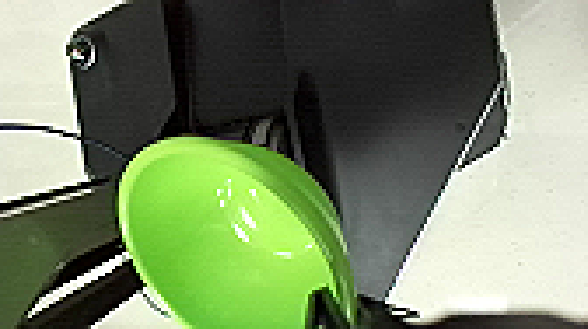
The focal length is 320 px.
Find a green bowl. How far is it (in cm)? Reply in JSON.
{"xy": [232, 239], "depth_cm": 18.5}
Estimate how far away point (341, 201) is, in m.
0.391
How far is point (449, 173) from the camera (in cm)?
35.4
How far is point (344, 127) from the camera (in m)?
0.386
